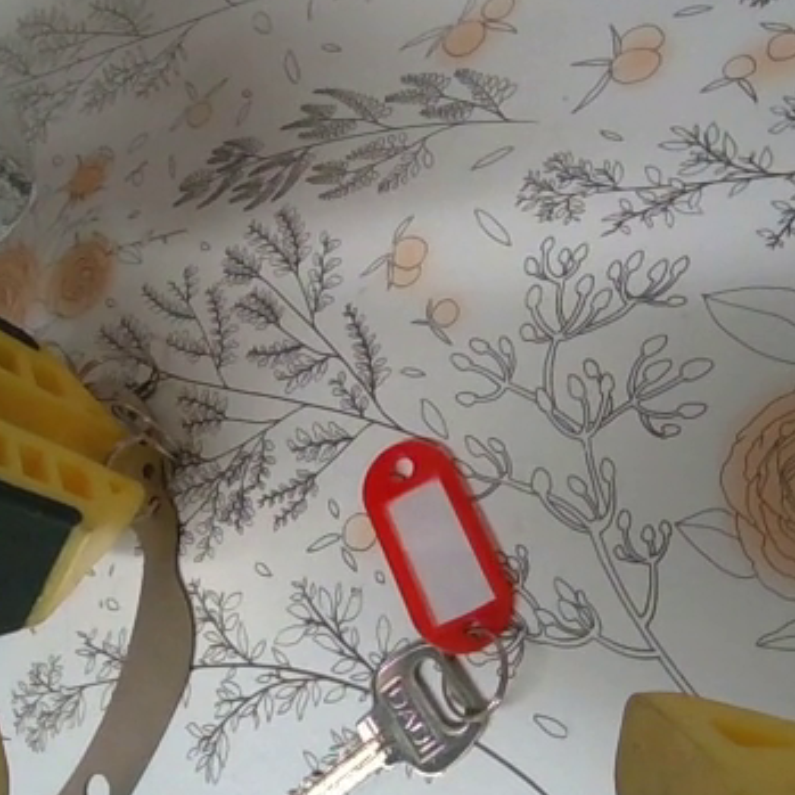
What's the end-effector-frame vertical offset between the gripper's line and the small silvery key at column 397, row 746?
a: down by 7.3 cm
b: up by 7.3 cm
=> a
If the end effector travels 10 cm straight along where it's pointed, does it stop short of the small silvery key at column 397, row 746?
a: No
b: Yes
=> a
How far is the red oblong tag at column 443, row 550 from me, looking through this camera?
a: 19.1 cm
b: 9.3 cm
=> a
Would you say the red oblong tag at column 443, row 550 is left or right of the gripper?
a: right
b: left
=> a
Does the small silvery key at column 397, row 746 appear on the right-hand side relative to the gripper?
a: No
b: Yes
=> b
